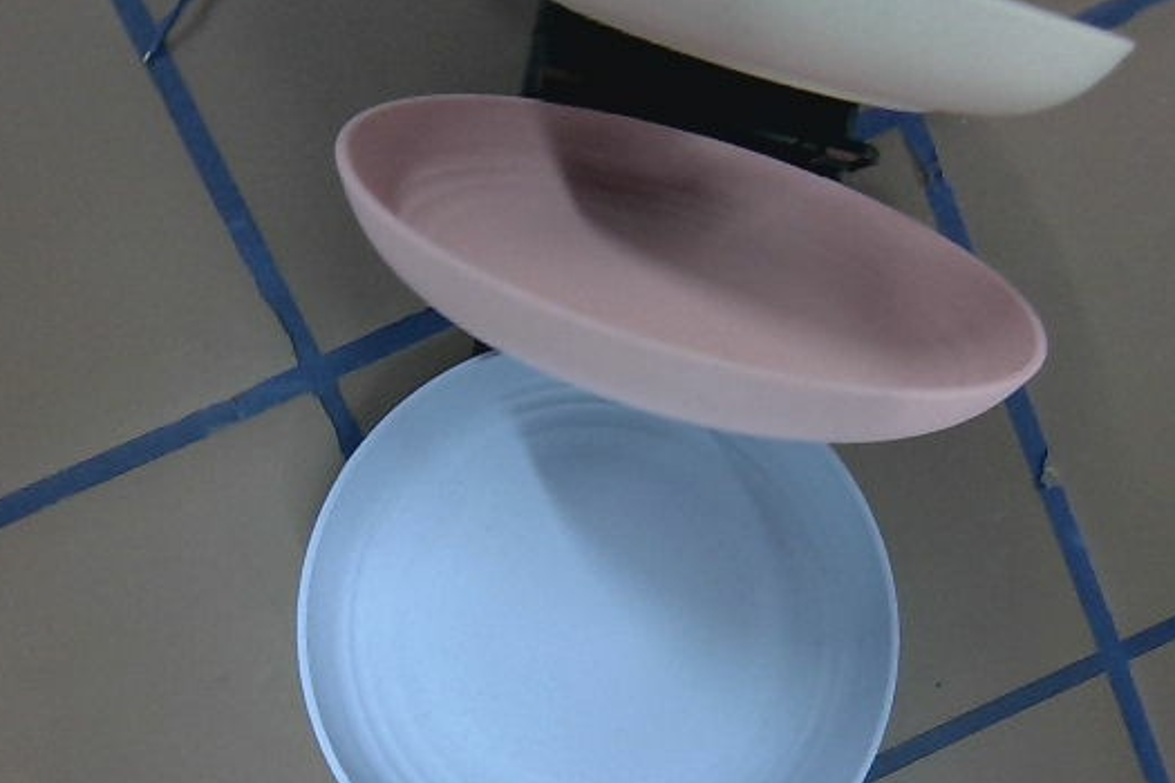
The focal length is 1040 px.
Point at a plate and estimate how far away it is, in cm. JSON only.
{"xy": [598, 629], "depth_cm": 38.9}
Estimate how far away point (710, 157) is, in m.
0.342
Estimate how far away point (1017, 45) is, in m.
0.228
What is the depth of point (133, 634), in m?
0.381
